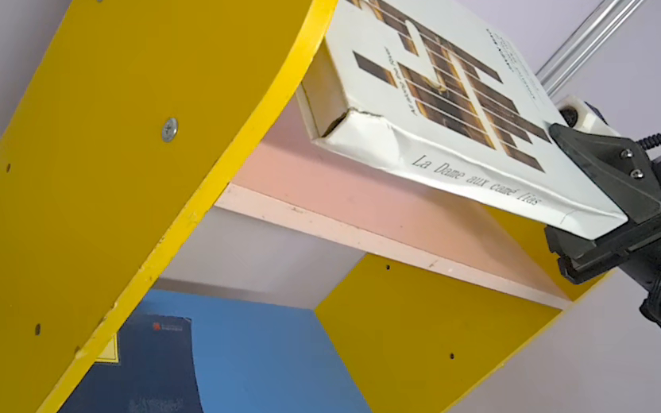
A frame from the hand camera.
<question>Who's closer to the camera, the surface at 411,78 or the surface at 549,298?</question>
<answer>the surface at 411,78</answer>
<question>Tell me how far it is between the surface at 190,62 and the surface at 407,217. Report lengths in inches.</question>
<answer>7.9 inches</answer>
<question>From the camera, how far is the surface at 269,210 in inches?</question>
<answer>9.5 inches</answer>
<question>Between the surface at 209,73 and the surface at 540,122, which is further from where the shot was taken?</question>
<answer>the surface at 540,122</answer>
<question>I'm wondering how far the surface at 411,78 is from the surface at 540,122. Report lengths in inches.</question>
<answer>5.8 inches</answer>
